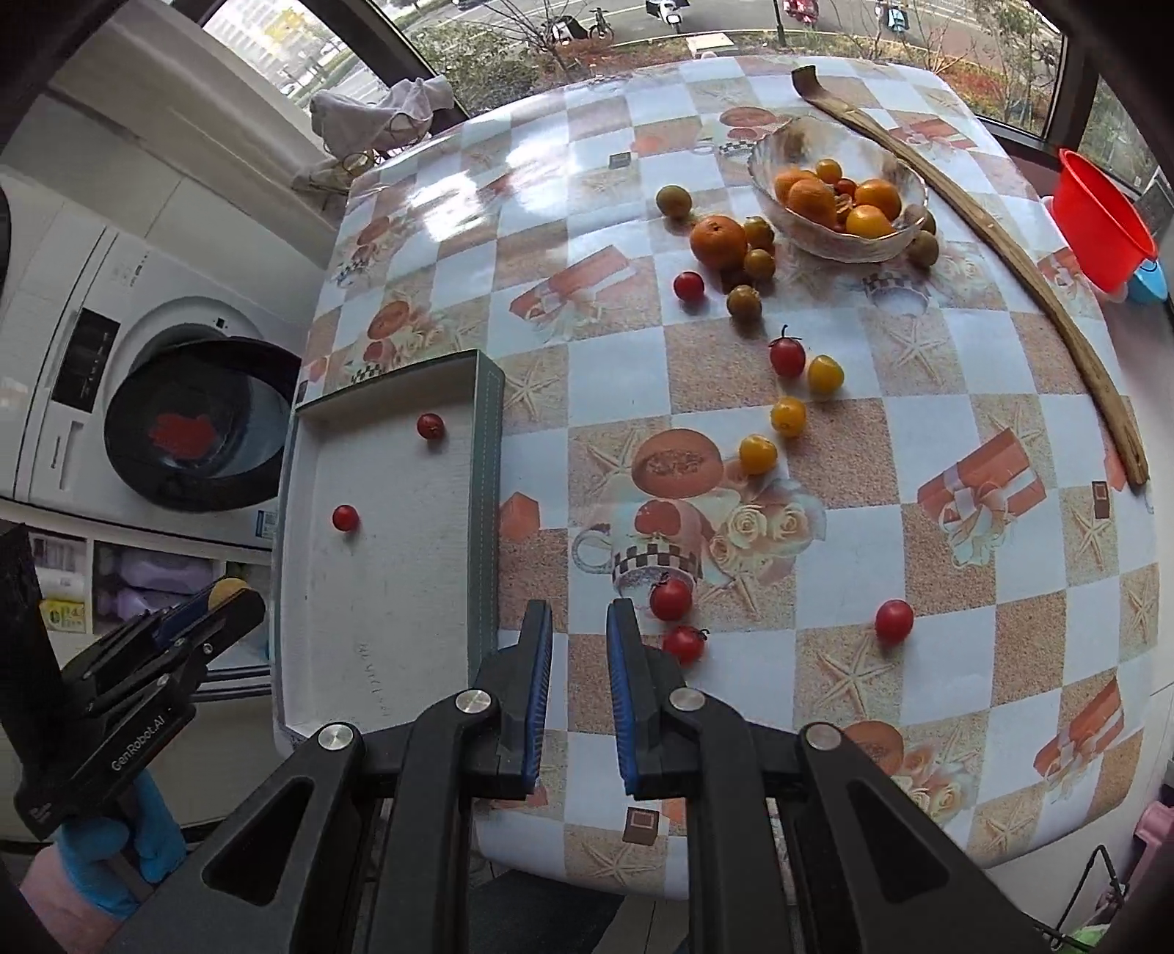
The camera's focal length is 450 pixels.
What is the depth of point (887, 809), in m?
0.043
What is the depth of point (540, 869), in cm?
22.9
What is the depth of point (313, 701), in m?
0.324
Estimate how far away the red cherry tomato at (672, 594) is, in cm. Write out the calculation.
Physical size ~ 2.4 cm
Endpoints: (663, 620), (678, 577)
Size in pixels = sqrt((678 - 663)**2 + (620 - 577)**2) = 46 px
Depth = focal length * physical size / size in pixels = 450 * 2.4 / 46 = 23.5 cm
